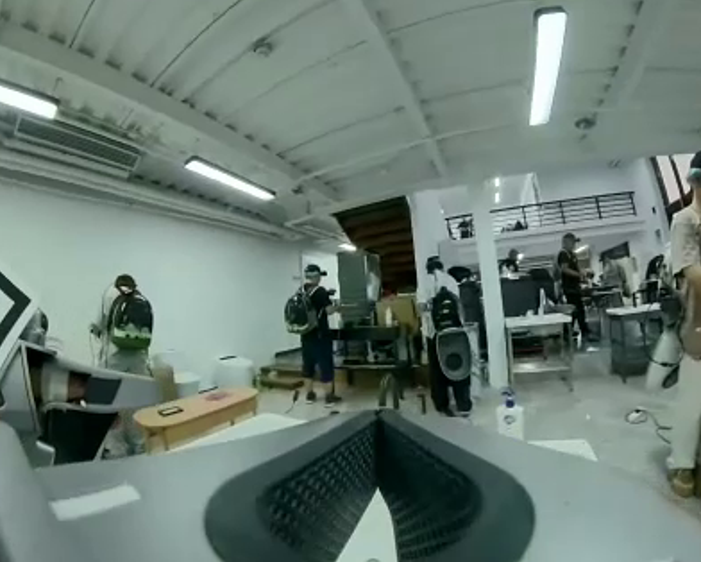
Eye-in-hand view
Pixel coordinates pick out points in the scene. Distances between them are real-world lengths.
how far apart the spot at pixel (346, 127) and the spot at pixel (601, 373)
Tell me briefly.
Straight line: 12.9 feet.
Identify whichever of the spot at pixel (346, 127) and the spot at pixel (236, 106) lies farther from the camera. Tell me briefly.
The spot at pixel (346, 127) is the more distant one.
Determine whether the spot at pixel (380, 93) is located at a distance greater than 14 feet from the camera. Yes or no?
No.
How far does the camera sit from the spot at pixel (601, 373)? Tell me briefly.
The camera is 7.5 feet from the spot at pixel (601, 373).
